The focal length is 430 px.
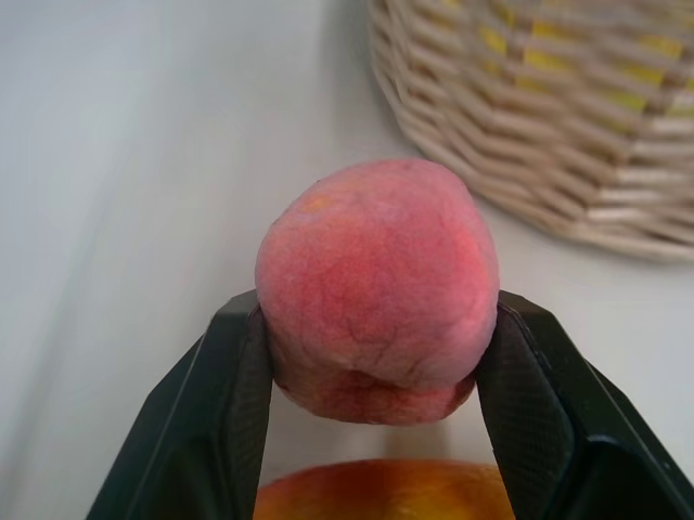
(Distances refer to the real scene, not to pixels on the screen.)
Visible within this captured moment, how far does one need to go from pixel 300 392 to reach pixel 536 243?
0.109 m

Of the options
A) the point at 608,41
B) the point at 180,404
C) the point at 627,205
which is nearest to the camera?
the point at 180,404

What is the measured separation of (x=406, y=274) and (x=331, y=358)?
0.019 metres

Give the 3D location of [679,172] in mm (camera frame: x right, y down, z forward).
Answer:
(89, -23, 111)

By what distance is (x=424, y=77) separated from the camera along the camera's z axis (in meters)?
0.141

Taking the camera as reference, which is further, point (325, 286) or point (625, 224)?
point (625, 224)

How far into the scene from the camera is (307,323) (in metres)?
0.071

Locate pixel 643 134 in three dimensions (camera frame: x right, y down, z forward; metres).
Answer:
(0.075, -0.031, 0.105)

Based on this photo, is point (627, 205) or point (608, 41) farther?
point (627, 205)

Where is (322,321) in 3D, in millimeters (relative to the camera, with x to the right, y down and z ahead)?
(-3, 10, 71)

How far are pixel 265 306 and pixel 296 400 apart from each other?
0.024 meters

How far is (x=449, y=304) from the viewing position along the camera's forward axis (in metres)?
0.069

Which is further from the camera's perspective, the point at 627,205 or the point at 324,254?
the point at 627,205

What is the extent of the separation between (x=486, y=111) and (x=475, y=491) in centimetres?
10.2

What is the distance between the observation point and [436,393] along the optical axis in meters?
0.080

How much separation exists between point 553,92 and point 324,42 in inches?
5.21

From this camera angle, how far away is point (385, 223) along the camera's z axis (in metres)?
0.071

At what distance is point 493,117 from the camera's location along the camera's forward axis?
0.128 meters

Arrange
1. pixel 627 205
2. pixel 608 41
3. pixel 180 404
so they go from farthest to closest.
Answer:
pixel 627 205 → pixel 608 41 → pixel 180 404

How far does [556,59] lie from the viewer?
10.2 centimetres

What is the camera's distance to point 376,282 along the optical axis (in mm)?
69

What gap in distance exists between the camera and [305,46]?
207 mm

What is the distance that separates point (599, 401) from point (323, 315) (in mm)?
42
